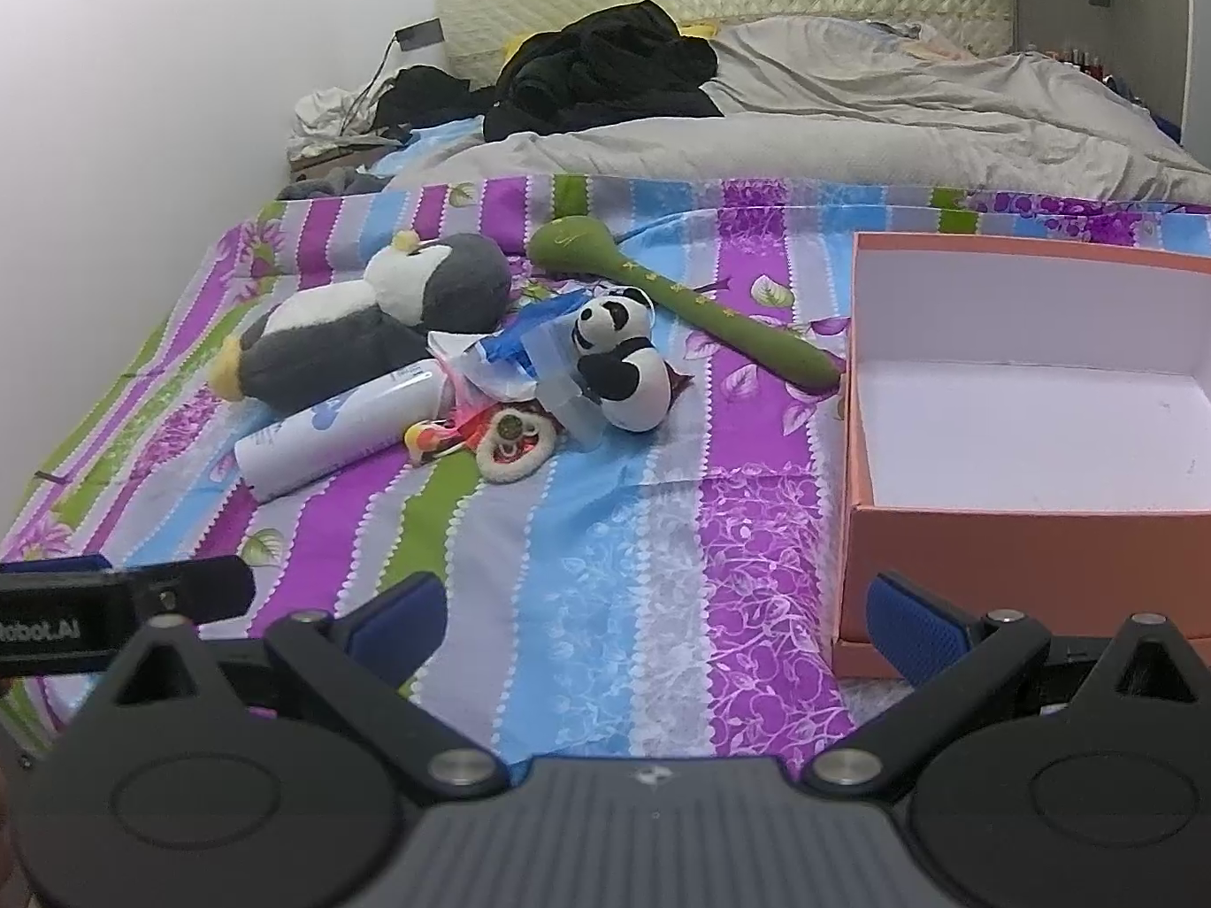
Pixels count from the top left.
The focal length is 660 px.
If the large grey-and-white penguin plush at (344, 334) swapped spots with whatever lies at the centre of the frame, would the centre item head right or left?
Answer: left
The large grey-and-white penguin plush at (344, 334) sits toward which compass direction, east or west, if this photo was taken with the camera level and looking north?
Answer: west
